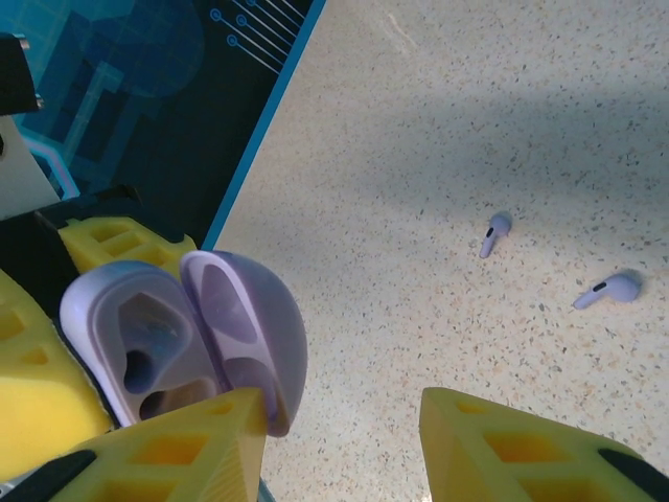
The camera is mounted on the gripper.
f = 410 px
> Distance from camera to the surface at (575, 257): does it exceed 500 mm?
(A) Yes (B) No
(B) No
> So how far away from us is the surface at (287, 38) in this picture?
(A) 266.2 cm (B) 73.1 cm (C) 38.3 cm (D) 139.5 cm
(B) 73.1 cm
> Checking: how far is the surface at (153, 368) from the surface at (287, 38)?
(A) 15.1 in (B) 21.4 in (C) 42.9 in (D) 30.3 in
(D) 30.3 in
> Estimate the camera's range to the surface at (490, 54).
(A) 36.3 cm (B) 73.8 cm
(A) 36.3 cm
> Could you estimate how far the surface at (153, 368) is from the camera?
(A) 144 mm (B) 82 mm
(B) 82 mm
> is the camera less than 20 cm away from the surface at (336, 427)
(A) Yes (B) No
(B) No
